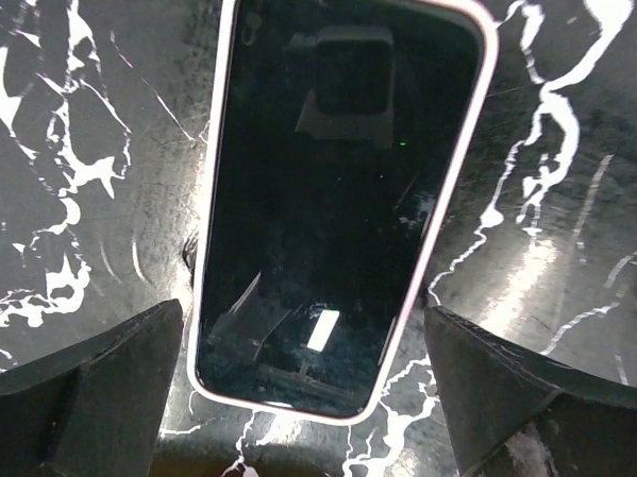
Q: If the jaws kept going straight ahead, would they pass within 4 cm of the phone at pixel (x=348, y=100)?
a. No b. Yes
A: a
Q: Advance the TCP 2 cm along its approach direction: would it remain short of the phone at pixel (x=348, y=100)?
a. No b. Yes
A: b
